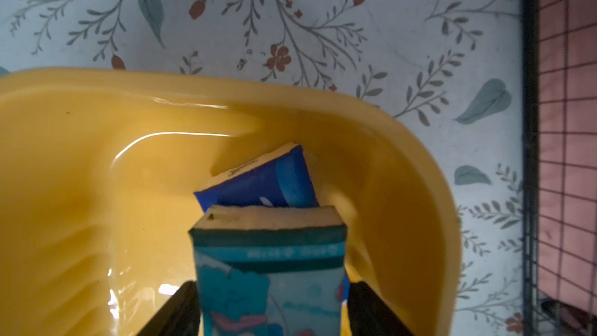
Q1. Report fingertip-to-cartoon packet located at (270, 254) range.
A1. 3.5 centimeters

